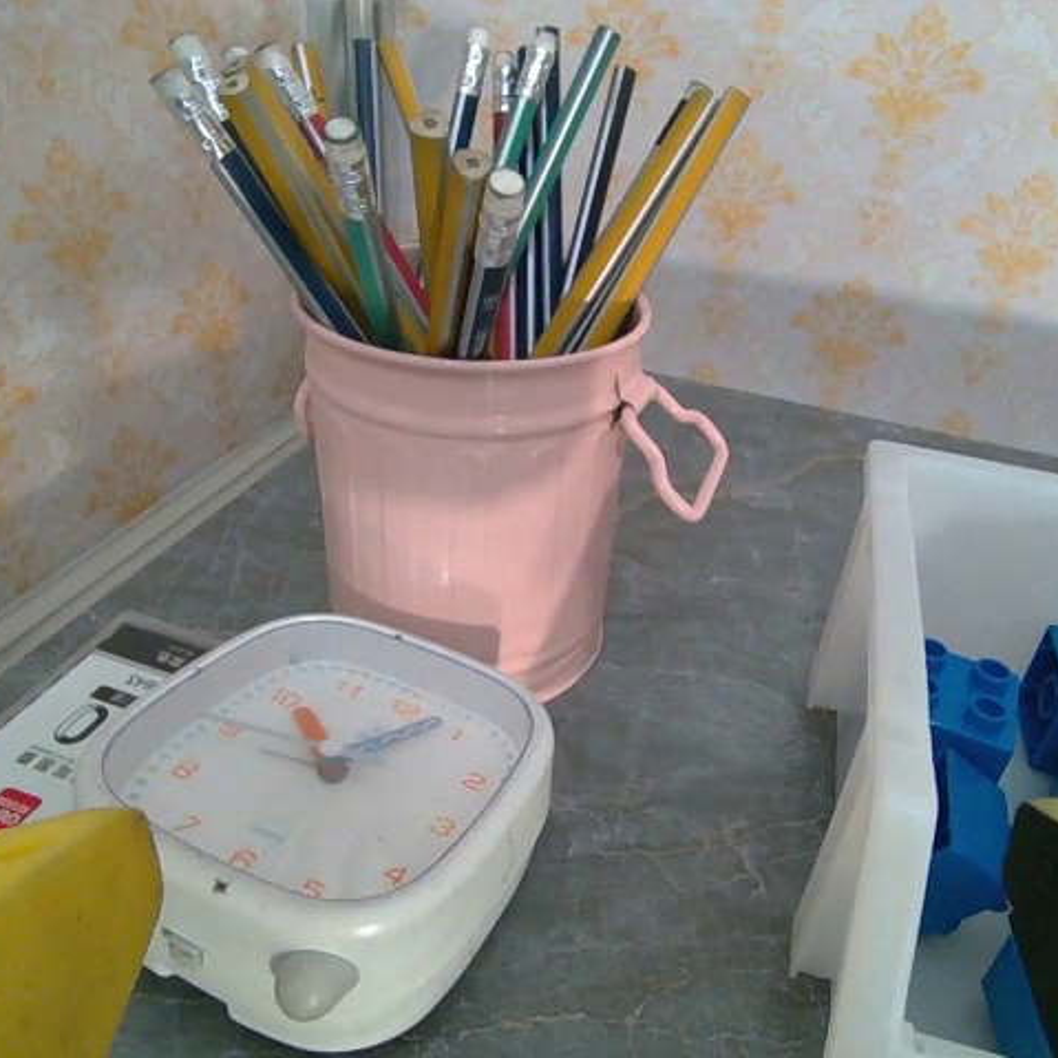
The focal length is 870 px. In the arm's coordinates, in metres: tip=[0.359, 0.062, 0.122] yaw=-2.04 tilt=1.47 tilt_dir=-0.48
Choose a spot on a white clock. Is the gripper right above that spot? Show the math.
White clock: at (319, 805)
Going straight down, the gripper lands: below the picture
Gap right in the picture: about -0.047 m
Gap up in the picture: about 0.065 m
Picture right, in the arm's axes = (cos(yaw), sin(yaw)) = (cos(-2.04), sin(-2.04)) = (-0.452, -0.892)
Picture up, in the arm's axes = (-sin(yaw), cos(yaw)) = (0.892, -0.452)
Move = gap right * picture right + gap up * picture up = -0.047 * (-0.452, -0.892) + 0.065 * (0.892, -0.452) = (0.079, 0.013) m
Target = tip + move = (0.359, 0.062) + (0.079, 0.013) = (0.438, 0.075) m
Distance to move = sqrt(0.079^2 + 0.013^2) = 0.080 m
Lined up (within 0.02 m)? 0.080 >= 0.02, so no
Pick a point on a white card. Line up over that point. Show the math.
White card: at (20, 738)
Going straight down, the gripper lands: below the picture
Gap right in the picture: about -0.138 m
Gap up in the picture: about 0.103 m
Picture right, in the arm's axes = (cos(yaw), sin(yaw)) = (cos(-2.04), sin(-2.04)) = (-0.452, -0.892)
Picture up, in the arm's axes = (-sin(yaw), cos(yaw)) = (0.892, -0.452)
Move = gap right * picture right + gap up * picture up = -0.138 * (-0.452, -0.892) + 0.103 * (0.892, -0.452) = (0.154, 0.077) m
Target = tip + move = (0.359, 0.062) + (0.154, 0.077) = (0.513, 0.139) m
Distance to move = sqrt(0.154^2 + 0.077^2) = 0.172 m
Lined up before the move (within 0.02 m)? 0.172 >= 0.02, so no
